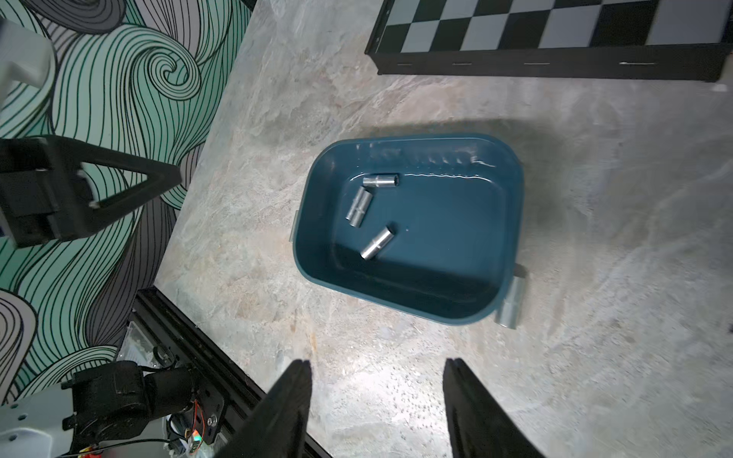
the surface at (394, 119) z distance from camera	348mm
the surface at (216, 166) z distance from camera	528mm
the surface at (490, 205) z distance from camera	272mm
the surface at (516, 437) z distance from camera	62mm
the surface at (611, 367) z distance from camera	210mm
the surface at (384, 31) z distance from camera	341mm
